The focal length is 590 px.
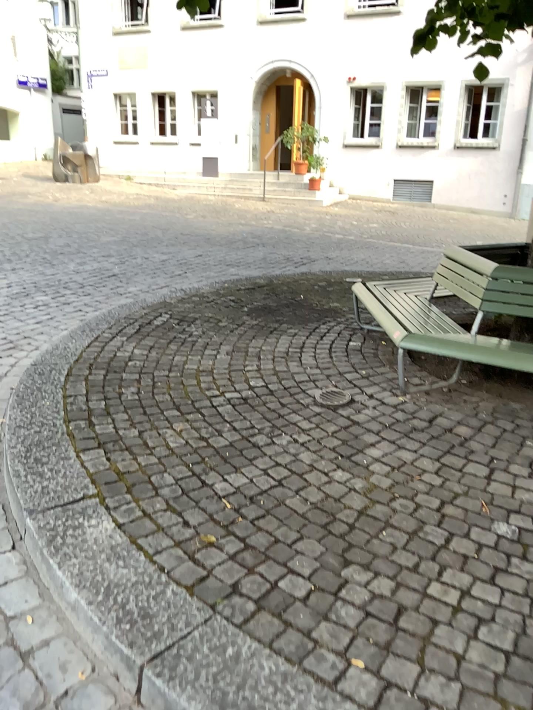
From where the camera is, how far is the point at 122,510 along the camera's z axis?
220 centimetres

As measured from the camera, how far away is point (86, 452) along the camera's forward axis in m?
2.60

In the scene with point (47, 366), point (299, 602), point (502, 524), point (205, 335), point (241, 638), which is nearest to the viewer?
point (241, 638)

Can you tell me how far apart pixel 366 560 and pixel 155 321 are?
3.00 m

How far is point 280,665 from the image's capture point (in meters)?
1.57

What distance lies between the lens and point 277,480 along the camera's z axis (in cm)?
250

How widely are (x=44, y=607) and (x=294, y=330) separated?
303cm

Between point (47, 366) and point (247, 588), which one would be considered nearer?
point (247, 588)

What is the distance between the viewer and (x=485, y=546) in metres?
2.12

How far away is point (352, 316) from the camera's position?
496cm

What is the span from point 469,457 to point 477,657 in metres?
1.17

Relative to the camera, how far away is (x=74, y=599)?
5.86 ft

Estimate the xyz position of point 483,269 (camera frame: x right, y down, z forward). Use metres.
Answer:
(1.27, -0.49, 3.46)

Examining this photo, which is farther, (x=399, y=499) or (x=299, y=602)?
(x=399, y=499)

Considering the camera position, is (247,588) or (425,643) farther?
(247,588)

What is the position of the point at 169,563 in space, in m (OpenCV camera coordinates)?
(-0.32, 0.69, 1.94)

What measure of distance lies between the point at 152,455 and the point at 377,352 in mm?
1978

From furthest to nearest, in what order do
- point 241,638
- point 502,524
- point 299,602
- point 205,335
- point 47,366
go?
point 205,335
point 47,366
point 502,524
point 299,602
point 241,638

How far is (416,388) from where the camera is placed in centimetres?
346

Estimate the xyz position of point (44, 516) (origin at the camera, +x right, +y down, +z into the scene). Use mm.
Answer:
(-821, 600, 2162)

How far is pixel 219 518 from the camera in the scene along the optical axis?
2.20 meters

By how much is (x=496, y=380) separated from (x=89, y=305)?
3.21 metres

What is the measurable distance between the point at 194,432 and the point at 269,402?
55cm
